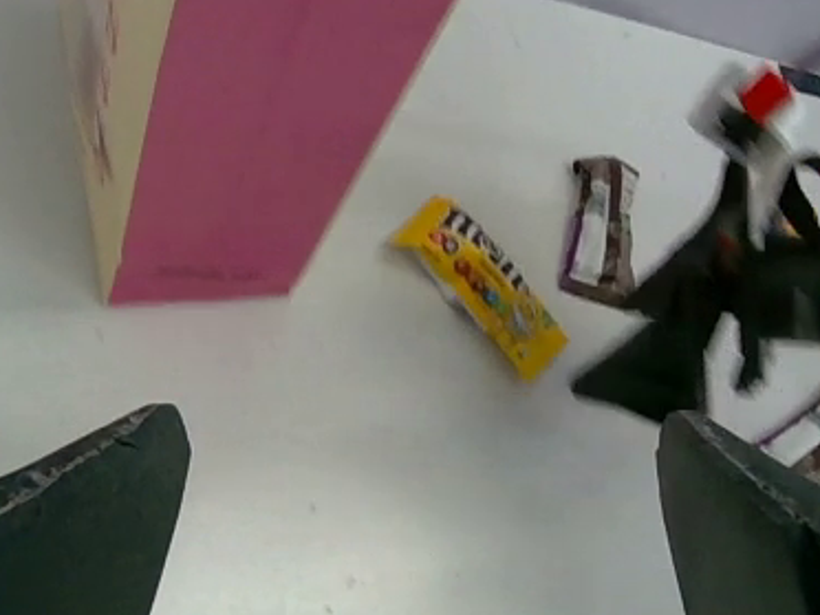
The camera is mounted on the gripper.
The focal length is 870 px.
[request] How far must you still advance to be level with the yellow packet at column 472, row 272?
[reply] Roughly 31.1 cm ahead of the tips.
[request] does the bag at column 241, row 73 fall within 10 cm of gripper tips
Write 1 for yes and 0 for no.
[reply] 0
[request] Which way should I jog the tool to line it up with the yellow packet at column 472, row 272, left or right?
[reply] Pretty sure it's right.
